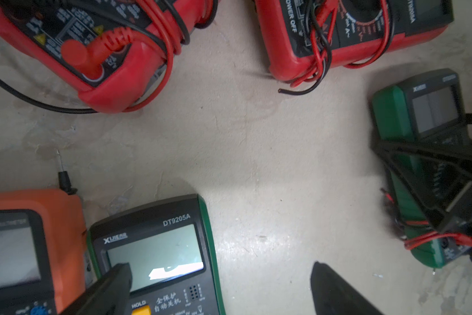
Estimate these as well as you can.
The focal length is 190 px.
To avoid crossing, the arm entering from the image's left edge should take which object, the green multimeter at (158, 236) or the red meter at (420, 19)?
the green multimeter
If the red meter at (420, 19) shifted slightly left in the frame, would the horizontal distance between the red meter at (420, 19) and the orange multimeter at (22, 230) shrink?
yes
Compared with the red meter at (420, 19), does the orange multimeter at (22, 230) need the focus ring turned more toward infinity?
no
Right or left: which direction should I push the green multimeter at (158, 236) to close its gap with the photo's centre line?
right
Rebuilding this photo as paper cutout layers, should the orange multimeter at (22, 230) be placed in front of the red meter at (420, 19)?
yes
